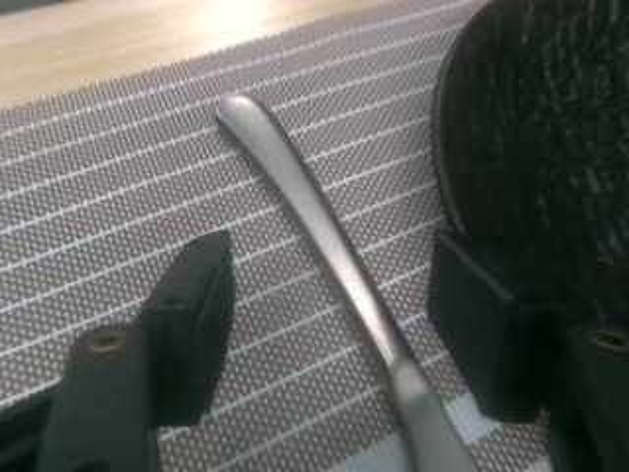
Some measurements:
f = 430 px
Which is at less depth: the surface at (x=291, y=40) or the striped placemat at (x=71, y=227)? The striped placemat at (x=71, y=227).
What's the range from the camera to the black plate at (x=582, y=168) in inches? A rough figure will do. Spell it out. Six inches.
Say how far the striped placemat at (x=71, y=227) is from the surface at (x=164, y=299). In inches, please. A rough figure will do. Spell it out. Three inches.
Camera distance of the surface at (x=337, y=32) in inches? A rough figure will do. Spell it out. Seven inches.
